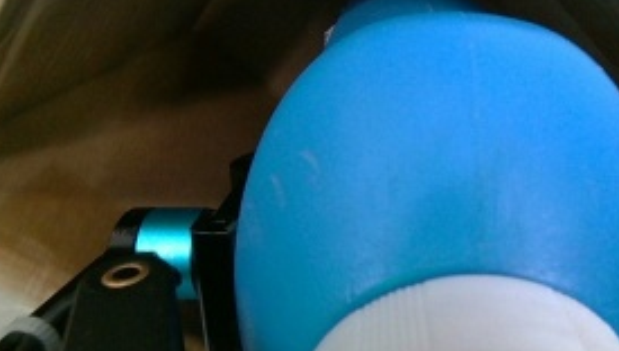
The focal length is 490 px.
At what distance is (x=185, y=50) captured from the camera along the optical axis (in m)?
0.207

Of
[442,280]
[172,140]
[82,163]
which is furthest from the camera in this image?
[172,140]

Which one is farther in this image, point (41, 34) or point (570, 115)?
point (41, 34)

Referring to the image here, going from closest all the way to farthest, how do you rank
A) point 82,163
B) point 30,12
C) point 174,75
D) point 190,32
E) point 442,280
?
point 442,280, point 30,12, point 82,163, point 174,75, point 190,32

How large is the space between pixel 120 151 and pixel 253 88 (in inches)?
4.16

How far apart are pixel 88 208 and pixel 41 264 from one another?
18 mm

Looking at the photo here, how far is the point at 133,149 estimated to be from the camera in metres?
0.135

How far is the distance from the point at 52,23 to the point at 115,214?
0.037 meters

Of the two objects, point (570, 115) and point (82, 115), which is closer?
point (570, 115)

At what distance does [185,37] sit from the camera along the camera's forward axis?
0.217 metres

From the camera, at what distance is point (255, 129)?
7.81 inches

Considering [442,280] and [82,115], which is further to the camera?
[82,115]

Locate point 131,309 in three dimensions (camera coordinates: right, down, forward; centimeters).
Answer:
(-2.4, 1.8, 7.1)

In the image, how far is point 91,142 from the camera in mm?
125

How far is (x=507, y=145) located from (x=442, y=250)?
0.67 inches

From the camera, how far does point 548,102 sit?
0.211ft

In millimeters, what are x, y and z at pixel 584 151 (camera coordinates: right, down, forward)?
(39, -3, 64)

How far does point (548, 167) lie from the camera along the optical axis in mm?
63

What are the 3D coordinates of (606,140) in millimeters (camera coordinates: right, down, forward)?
(43, -5, 65)

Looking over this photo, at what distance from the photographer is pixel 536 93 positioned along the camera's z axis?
64 mm

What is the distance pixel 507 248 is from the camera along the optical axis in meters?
0.062

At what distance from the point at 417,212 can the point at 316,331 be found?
0.021 meters

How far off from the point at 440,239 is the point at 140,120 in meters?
0.109
